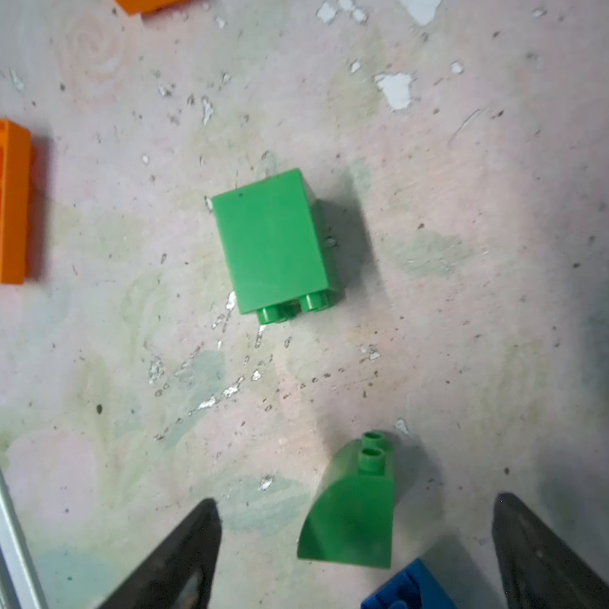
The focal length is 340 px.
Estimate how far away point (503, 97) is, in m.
0.135
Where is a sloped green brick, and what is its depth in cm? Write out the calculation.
Position in the image: (349, 521)
Endpoints: (318, 492), (395, 502)
Size in the image = √((395 − 318)² + (502 − 492)²) = 78 px
Real size ≈ 2.5 cm
Depth = focal length × real size ÷ size in the image = 340 × 2.5 ÷ 78 = 10.9 cm
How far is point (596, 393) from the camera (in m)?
0.134
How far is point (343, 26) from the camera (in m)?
0.140
